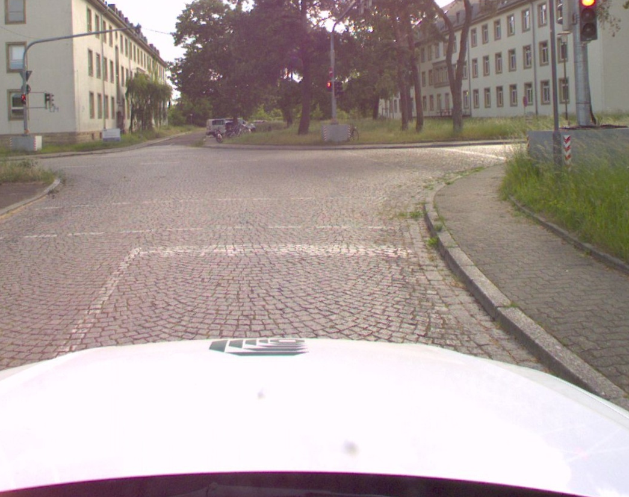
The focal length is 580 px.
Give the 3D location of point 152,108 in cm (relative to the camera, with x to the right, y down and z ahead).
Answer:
(-1706, -1427, 5856)

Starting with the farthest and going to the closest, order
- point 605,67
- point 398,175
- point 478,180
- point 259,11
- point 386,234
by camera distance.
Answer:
point 605,67
point 259,11
point 398,175
point 478,180
point 386,234

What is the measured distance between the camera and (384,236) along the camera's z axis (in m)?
7.95

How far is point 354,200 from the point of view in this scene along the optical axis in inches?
433

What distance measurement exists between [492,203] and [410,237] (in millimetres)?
2408

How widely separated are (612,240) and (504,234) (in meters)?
1.52

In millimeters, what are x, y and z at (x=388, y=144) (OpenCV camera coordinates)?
(3739, -5299, 30296)

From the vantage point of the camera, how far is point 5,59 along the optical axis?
38.6 metres

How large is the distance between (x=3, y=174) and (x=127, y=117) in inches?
1959

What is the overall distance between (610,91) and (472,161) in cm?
3279

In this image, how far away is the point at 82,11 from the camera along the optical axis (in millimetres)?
41270

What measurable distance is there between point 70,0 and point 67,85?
614 cm

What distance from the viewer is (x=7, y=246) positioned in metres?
7.57

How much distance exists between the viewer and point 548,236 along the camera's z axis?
7.15 m

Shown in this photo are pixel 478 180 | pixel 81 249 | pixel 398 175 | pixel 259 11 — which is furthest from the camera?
pixel 259 11

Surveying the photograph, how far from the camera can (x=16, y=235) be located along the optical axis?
828 cm

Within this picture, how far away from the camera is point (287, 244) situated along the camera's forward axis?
23.9ft

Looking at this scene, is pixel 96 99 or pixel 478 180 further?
pixel 96 99

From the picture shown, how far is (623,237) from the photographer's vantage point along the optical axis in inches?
233

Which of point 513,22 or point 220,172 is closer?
point 220,172

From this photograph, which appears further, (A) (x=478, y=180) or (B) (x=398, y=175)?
(B) (x=398, y=175)

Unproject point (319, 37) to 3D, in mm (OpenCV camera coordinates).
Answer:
(294, -12433, 33788)

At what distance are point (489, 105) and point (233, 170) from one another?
53936 millimetres
